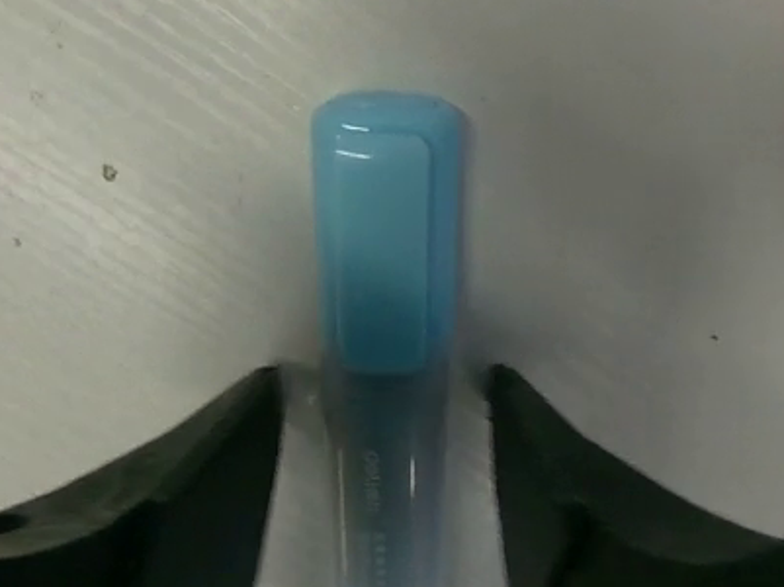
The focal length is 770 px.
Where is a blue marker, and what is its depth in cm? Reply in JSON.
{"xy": [388, 149], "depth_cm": 11.9}
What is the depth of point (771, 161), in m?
0.132
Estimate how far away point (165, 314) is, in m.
0.143
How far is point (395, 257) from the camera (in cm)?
12.4
